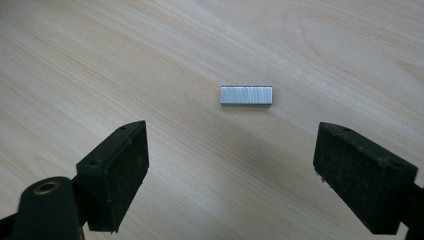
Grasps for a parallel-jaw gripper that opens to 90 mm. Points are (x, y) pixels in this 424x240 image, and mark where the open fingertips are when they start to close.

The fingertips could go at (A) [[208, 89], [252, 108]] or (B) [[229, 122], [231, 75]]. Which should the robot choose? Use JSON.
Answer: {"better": "B", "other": "finger_hits_object"}

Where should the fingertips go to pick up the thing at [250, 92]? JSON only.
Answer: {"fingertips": [[244, 123], [245, 74]]}

